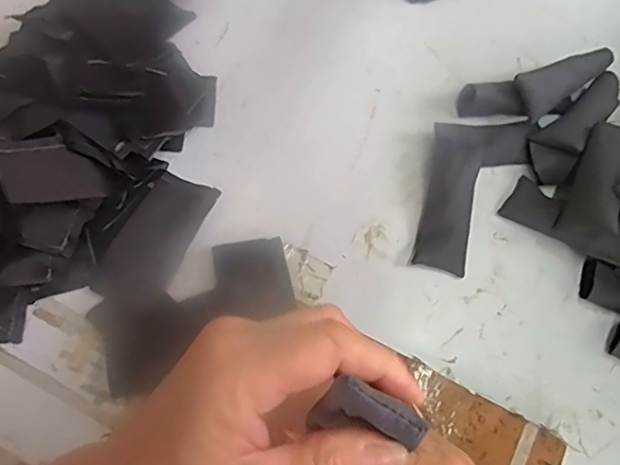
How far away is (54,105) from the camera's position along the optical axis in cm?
41.7

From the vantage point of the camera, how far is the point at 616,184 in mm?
415

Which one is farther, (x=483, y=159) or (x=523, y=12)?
(x=523, y=12)

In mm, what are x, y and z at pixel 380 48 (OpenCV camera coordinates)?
(68, -178, 531)

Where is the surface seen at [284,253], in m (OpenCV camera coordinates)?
(-0.020, 0.017, 0.434)

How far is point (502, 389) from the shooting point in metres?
0.405

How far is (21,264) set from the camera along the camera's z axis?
401mm

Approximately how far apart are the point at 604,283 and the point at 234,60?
1.218 ft

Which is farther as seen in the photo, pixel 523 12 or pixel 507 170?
pixel 523 12

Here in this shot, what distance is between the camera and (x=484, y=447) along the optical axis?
37.6 centimetres

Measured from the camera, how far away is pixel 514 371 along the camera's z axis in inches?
16.11

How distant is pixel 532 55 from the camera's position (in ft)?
1.757

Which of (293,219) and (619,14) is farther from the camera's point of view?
(619,14)

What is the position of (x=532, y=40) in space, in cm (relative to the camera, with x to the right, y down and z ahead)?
(22.0, -19.0, 54.3)

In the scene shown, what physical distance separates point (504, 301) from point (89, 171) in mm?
333

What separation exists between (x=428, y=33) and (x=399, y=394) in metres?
0.444

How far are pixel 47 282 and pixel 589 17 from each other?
1.846 ft

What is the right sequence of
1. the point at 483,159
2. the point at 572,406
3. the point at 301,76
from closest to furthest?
the point at 572,406
the point at 483,159
the point at 301,76

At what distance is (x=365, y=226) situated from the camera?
0.452m

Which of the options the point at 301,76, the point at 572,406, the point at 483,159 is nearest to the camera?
the point at 572,406

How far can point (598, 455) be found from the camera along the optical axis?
1.267 feet

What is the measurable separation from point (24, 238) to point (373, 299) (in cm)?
26.2

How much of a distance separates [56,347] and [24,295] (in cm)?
4.6
